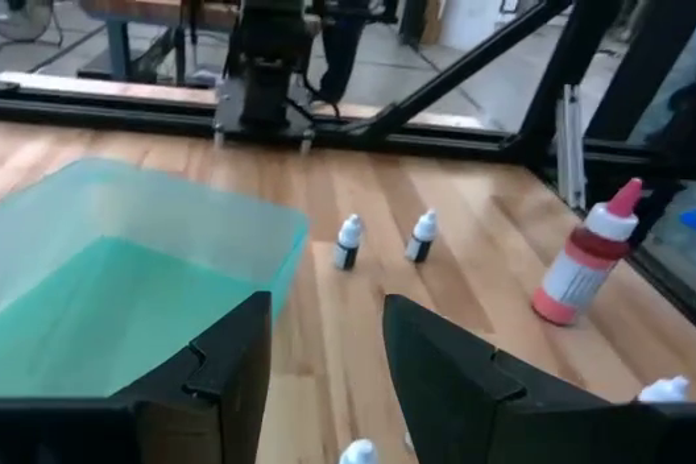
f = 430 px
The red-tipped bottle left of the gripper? Nope
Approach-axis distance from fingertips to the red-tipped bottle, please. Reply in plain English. Still 187 mm.
